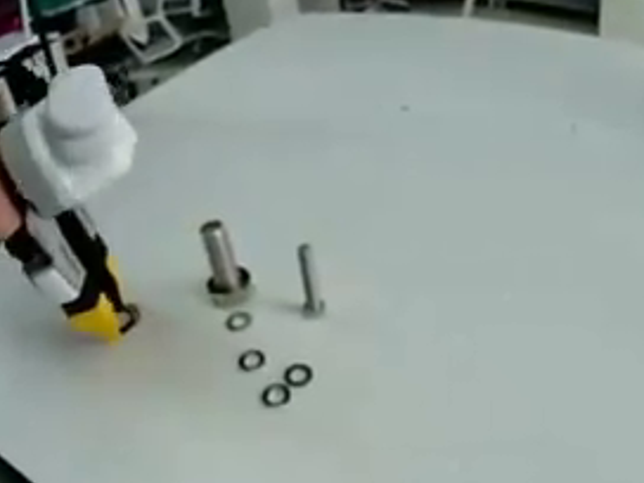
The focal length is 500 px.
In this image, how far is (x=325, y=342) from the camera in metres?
0.340

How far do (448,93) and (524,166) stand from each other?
22.3 cm

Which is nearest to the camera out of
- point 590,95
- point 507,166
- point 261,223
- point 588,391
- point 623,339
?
point 588,391

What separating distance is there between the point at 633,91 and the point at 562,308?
558 millimetres

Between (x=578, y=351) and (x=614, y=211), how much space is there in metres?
0.191

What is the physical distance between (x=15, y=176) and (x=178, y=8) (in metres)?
4.016

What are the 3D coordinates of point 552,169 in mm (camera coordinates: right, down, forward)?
(246, -81, 494)

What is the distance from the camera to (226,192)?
1.702 ft

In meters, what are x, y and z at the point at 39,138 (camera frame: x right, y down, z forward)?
(-0.156, -0.062, 0.245)

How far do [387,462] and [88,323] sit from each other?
0.229 m

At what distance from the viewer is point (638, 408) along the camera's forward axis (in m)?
0.262

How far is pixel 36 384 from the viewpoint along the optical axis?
1.092ft

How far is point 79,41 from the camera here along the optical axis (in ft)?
8.218

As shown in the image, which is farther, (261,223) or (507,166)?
(507,166)

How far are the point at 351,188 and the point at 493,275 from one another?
178mm

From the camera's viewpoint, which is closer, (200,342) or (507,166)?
(200,342)

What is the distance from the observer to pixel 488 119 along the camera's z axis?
0.600 m

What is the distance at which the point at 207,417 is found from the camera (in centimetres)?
29.9

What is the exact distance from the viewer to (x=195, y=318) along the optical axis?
1.226 feet

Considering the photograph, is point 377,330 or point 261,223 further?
point 261,223

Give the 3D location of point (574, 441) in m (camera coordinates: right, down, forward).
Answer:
(0.151, 0.114, 0.253)

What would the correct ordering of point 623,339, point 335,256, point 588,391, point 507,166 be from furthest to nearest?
point 507,166 > point 335,256 > point 623,339 > point 588,391

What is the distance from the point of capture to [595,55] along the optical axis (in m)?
0.824
